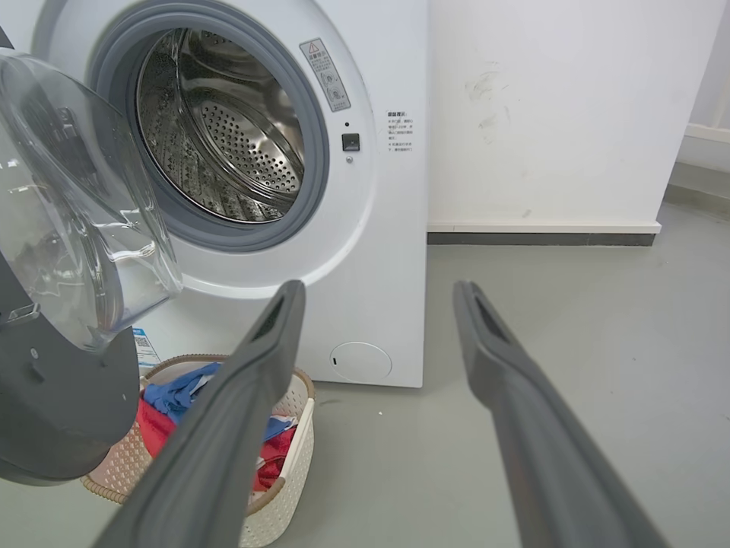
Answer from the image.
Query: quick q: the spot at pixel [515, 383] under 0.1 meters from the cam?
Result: yes
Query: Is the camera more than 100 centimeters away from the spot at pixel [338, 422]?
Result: no
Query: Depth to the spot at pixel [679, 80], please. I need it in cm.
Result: The depth is 87.0 centimeters.
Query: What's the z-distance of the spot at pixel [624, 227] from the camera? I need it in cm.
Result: I'd say 107.3 centimeters.
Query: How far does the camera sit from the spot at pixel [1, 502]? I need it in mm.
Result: About 607 millimeters from the camera.
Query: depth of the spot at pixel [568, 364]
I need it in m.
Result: Close to 0.767 meters.
